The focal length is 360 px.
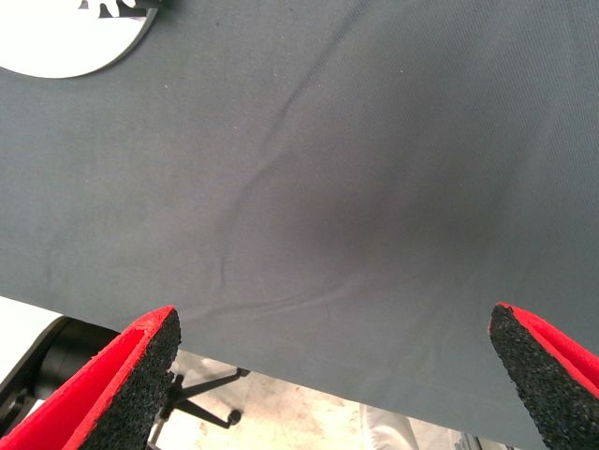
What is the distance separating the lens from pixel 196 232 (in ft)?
0.743

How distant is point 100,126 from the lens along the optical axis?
0.643ft

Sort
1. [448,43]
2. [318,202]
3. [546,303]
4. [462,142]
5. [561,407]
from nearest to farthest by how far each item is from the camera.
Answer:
[561,407] → [448,43] → [462,142] → [318,202] → [546,303]

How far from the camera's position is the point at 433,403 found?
0.955ft

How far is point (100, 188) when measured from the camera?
0.707ft

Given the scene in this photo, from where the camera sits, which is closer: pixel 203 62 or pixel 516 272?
pixel 203 62

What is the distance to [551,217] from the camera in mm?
204

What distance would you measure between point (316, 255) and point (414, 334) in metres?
0.095

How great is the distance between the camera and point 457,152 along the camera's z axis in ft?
0.622

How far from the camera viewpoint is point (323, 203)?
0.211 m

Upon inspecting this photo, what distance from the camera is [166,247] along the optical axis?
0.234 metres

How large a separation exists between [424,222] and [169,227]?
0.155m

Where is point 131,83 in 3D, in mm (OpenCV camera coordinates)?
(-87, -76, 184)

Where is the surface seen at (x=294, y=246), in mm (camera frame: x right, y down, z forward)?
(-4, 9, 227)

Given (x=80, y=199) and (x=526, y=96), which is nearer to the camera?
(x=526, y=96)

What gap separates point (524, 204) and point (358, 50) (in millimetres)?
125

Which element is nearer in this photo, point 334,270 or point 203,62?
point 203,62

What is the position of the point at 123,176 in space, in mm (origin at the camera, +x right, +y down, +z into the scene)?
(-104, -32, 210)

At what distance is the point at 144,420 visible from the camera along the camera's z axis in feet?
0.254

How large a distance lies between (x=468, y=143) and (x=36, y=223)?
265 mm

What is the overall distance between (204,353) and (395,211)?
0.184 meters

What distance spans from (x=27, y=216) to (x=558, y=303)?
34.8cm

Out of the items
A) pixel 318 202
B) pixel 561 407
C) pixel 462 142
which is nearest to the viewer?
pixel 561 407
